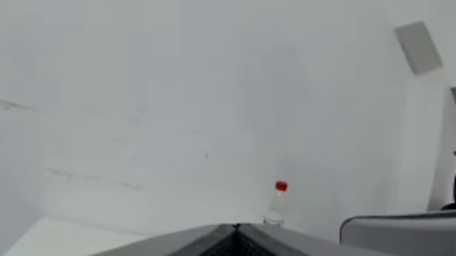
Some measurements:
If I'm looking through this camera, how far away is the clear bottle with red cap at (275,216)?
Looks like 610mm.
